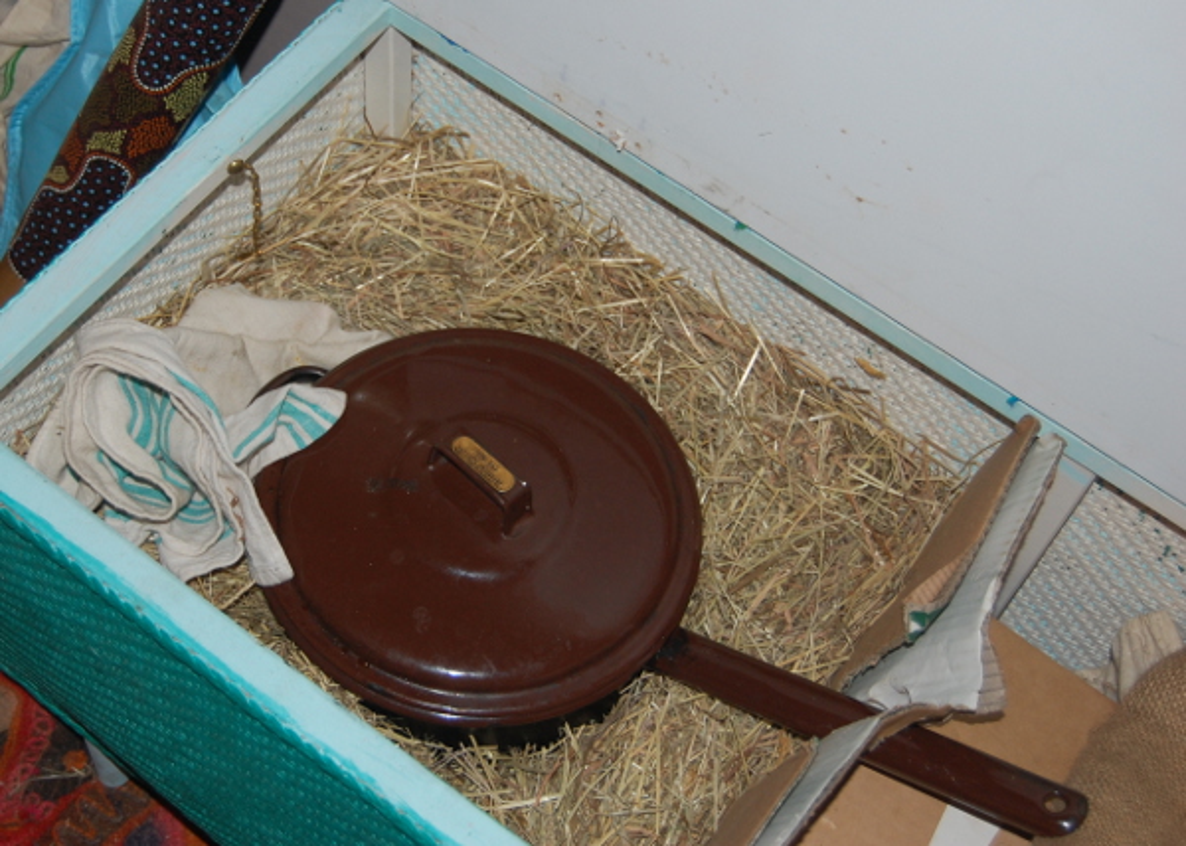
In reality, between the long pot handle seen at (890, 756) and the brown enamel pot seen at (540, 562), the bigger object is the brown enamel pot.
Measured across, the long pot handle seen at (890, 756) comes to 2.4 cm.
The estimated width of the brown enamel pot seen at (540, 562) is 19.5 cm.
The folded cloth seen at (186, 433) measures 19.0 cm across.
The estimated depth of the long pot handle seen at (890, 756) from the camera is 87.2 cm.
